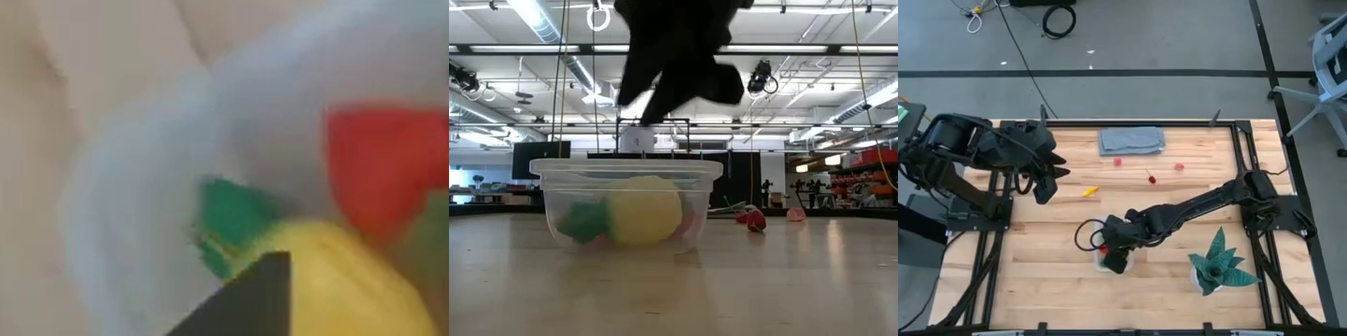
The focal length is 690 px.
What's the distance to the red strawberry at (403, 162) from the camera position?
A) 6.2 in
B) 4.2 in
A)
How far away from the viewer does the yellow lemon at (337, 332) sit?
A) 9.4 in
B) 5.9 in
B)
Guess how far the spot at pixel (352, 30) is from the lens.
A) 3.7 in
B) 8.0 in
B)
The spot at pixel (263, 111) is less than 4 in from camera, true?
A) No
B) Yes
A)
